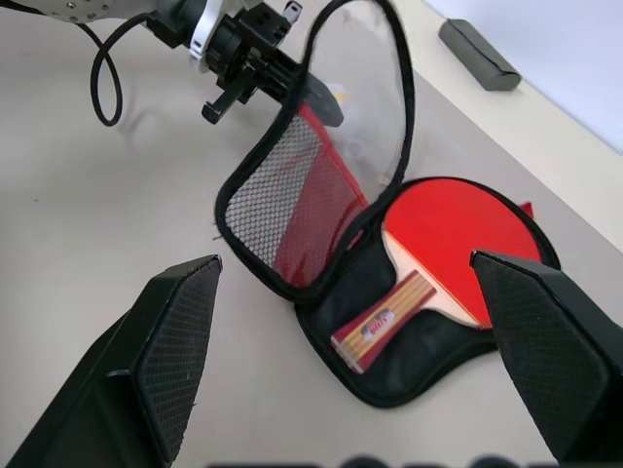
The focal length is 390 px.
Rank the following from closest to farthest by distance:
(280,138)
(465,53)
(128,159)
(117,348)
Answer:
1. (117,348)
2. (280,138)
3. (128,159)
4. (465,53)

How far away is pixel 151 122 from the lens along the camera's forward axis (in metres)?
0.36

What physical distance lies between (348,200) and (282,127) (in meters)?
0.12

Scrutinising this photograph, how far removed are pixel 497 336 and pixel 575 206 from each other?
49.8 centimetres

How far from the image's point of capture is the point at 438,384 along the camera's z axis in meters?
0.30

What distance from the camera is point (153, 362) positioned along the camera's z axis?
0.06 m

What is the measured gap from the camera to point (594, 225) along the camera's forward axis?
479 millimetres

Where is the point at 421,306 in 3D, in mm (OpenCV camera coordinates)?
(96, 62, 323)

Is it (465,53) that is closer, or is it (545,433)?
(545,433)

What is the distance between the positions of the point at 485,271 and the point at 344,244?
23.8 centimetres

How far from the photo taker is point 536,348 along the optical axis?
7.7 centimetres

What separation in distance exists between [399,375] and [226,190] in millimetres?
183

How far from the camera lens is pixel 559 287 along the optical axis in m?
0.07

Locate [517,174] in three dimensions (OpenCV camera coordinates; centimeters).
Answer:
(27.0, -7.5, 49.6)

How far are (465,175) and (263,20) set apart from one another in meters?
0.29

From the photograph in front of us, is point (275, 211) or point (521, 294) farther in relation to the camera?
point (275, 211)

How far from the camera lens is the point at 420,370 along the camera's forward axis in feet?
0.96

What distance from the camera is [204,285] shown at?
0.09 meters

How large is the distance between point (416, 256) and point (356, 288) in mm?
73

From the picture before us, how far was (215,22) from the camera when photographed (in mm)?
279

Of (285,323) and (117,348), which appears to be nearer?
(117,348)

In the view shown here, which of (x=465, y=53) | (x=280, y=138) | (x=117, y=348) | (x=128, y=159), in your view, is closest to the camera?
(x=117, y=348)

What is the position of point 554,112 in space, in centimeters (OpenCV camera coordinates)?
(40.1, -19.5, 62.4)
